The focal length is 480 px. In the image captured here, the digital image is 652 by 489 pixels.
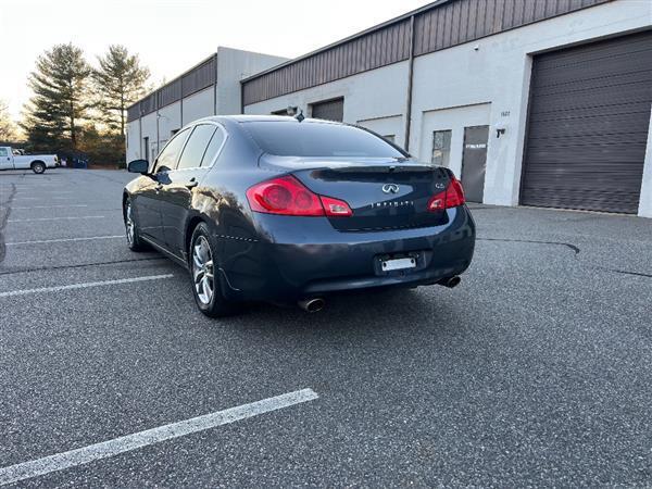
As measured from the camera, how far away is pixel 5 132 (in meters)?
65.7

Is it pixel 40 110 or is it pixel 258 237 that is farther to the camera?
pixel 40 110

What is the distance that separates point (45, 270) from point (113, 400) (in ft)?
10.9

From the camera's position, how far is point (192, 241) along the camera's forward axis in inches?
147

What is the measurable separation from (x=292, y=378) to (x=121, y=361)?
41.4 inches

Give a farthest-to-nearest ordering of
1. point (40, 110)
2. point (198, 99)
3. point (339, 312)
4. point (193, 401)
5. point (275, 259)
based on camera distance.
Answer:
point (40, 110) → point (198, 99) → point (339, 312) → point (275, 259) → point (193, 401)

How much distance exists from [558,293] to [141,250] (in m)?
4.77

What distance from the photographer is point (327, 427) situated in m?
2.12

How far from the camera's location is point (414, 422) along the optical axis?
2.17 metres

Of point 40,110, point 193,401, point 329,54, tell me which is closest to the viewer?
point 193,401

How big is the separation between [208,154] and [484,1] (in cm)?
1261

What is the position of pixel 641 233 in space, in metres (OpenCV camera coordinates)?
(5.20, -0.19, 7.85)

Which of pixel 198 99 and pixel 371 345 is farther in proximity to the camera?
pixel 198 99

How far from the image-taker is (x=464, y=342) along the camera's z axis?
3.10 metres

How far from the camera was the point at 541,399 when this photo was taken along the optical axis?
2.38 meters

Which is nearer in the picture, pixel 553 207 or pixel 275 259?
pixel 275 259

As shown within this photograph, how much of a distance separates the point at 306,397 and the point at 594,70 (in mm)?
11953

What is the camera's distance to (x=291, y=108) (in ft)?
66.4

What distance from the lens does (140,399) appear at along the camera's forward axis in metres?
2.36

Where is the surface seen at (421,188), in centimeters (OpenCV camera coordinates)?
(63, -37, 317)

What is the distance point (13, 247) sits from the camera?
6.34 metres

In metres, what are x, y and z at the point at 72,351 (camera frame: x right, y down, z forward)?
(-1.56, 0.66, 2.93)

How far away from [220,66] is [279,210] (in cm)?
2952
